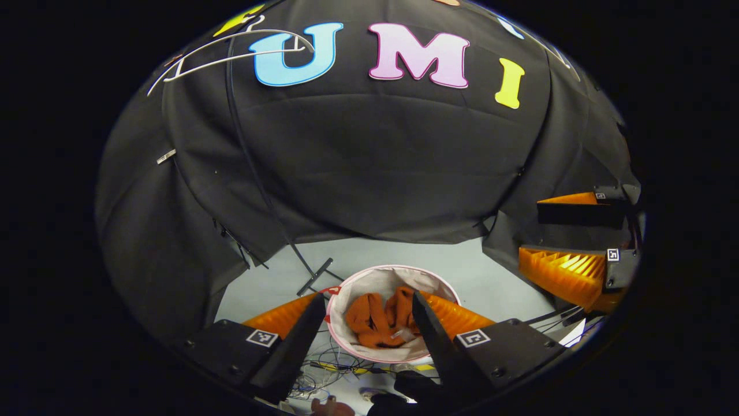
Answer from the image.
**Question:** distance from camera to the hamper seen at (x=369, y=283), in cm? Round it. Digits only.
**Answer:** 54

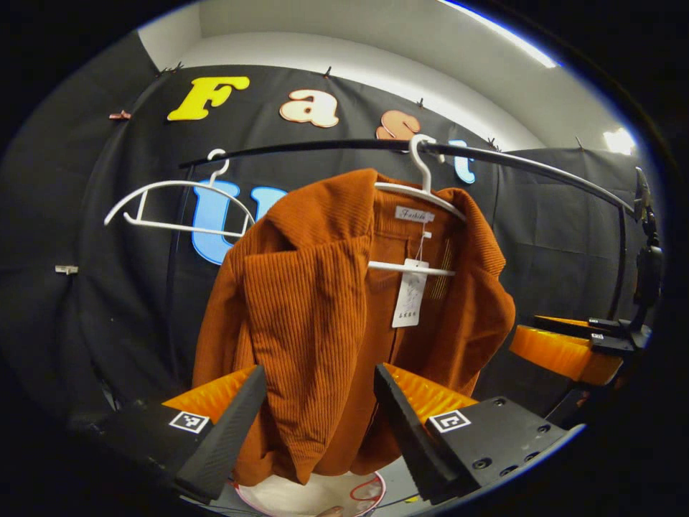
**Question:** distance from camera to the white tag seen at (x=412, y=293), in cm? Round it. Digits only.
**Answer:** 27

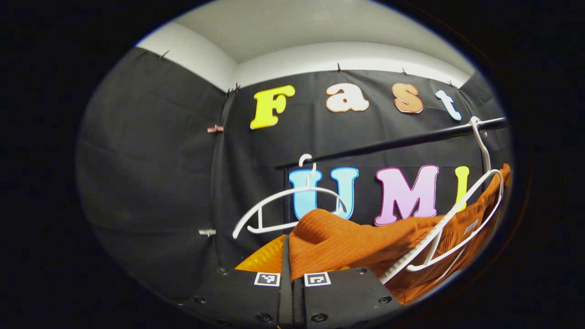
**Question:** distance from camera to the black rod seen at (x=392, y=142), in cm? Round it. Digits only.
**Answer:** 20

